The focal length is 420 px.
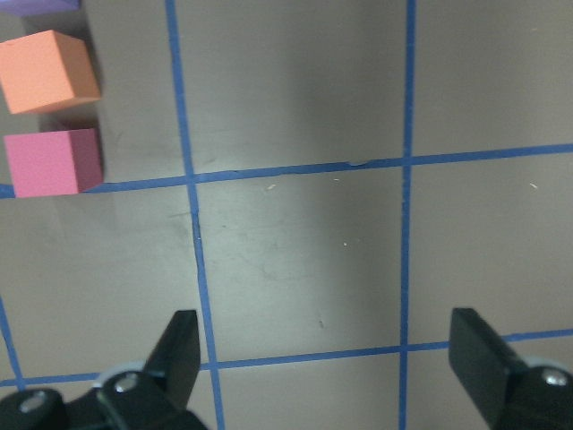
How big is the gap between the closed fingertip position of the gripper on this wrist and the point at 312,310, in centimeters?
35.6

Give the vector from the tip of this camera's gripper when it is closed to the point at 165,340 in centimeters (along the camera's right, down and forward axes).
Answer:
(-4.8, -0.2, -4.0)

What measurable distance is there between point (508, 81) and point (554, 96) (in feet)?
0.184

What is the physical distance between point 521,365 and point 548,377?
1.1 centimetres

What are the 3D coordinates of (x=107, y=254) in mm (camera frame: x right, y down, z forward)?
(-212, 47, 476)

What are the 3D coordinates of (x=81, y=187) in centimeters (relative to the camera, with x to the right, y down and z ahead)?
(-20.7, -2.5, 40.6)

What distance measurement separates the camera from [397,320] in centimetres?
51.5

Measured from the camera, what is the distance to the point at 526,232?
0.492 meters

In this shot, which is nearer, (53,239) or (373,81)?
(373,81)

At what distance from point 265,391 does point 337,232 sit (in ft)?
0.750

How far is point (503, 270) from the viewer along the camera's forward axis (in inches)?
19.81

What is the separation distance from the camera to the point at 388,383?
0.538 metres

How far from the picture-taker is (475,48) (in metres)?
0.435

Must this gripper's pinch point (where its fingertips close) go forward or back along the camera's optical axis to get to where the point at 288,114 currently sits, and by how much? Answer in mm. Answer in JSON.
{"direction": "forward", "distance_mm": 285}

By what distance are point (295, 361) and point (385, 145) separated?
0.934 feet

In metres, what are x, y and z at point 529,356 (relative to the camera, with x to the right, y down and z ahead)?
(0.304, 0.184, 0.537)

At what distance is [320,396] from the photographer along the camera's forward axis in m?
0.539

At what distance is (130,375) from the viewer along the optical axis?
0.328 feet

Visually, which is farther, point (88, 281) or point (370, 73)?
point (88, 281)

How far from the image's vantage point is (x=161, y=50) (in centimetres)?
42.3

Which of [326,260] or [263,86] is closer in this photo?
[263,86]

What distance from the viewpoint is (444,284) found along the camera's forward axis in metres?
0.505

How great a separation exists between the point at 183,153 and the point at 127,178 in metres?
0.068

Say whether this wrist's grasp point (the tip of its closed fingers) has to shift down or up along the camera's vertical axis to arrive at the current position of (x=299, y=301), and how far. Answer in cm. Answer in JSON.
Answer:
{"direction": "down", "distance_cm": 6.7}

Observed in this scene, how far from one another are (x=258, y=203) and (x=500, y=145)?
10.86 inches
